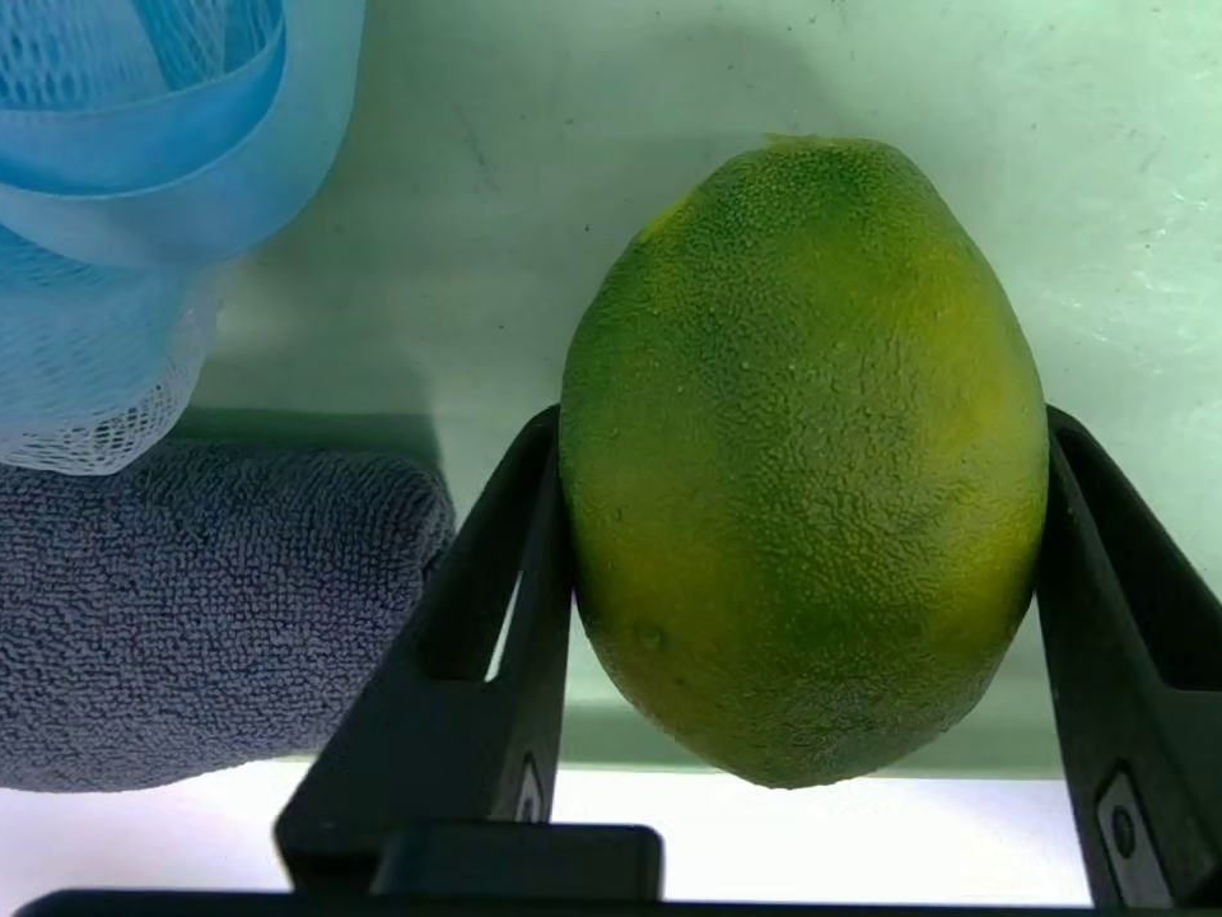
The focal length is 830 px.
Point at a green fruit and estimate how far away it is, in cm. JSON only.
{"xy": [802, 441], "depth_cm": 8.5}
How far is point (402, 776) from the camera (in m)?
0.07
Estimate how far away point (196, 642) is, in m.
0.12
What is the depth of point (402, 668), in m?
0.08
